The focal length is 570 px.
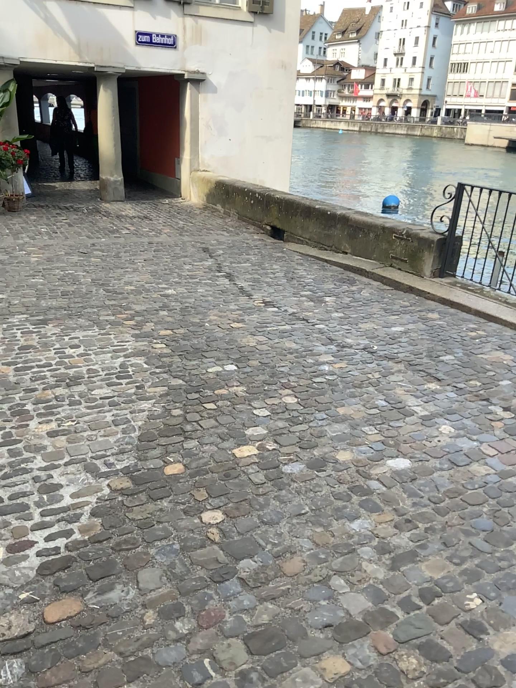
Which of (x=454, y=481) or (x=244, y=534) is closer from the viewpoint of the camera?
(x=244, y=534)

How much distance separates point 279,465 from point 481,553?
94cm

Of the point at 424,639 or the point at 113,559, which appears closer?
the point at 424,639

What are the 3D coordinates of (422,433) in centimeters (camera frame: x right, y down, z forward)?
(91, 53, 315)

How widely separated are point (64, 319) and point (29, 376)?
104cm

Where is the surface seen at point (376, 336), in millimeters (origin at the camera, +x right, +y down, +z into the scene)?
(973, -4, 4656)

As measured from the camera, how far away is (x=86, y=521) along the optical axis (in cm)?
225

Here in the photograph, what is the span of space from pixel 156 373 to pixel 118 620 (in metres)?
1.95

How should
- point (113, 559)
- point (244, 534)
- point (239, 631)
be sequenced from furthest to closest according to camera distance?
1. point (244, 534)
2. point (113, 559)
3. point (239, 631)

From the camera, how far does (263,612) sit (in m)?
1.89

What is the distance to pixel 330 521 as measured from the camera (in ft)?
7.72

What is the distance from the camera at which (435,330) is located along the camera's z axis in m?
4.89

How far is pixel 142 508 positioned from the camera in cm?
235

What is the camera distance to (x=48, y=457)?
2.65 metres

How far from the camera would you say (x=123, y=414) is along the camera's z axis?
10.2ft

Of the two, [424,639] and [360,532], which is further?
[360,532]

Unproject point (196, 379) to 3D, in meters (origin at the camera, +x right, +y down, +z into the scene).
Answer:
(-0.38, 0.27, 3.61)

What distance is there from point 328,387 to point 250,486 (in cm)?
125

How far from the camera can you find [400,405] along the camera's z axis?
11.4 feet

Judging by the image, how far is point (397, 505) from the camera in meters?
2.49

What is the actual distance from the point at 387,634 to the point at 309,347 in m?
2.62

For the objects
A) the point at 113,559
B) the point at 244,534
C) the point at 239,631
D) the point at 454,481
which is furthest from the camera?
the point at 454,481

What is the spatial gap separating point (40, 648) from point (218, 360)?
7.80 ft
